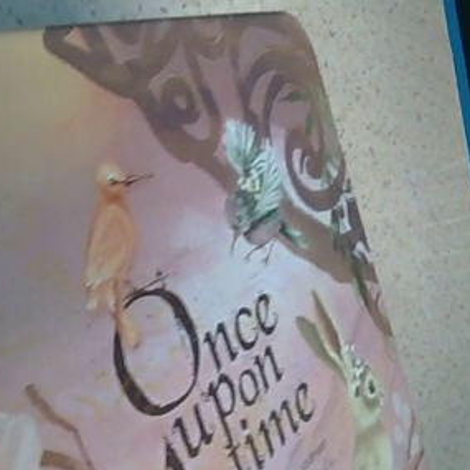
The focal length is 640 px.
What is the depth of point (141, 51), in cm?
14.4
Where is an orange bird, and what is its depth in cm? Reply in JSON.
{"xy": [114, 233], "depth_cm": 13.2}
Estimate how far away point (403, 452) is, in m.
0.219
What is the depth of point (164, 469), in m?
0.136
